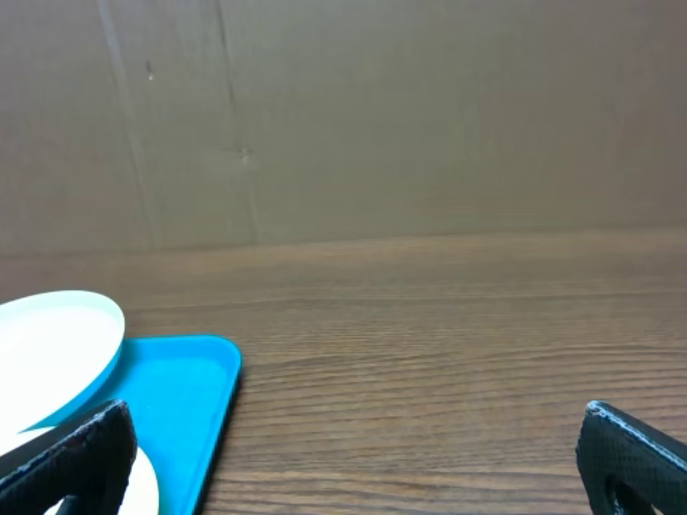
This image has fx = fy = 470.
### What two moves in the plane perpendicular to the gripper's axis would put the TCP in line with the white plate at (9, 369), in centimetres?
Left: 30.4 cm, then down: 18.8 cm

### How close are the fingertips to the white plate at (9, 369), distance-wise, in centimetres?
43.7 cm

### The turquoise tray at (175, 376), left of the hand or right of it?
Left

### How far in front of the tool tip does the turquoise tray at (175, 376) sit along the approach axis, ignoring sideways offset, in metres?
0.241 m

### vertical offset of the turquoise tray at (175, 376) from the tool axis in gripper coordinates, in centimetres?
Down: 18.5 cm

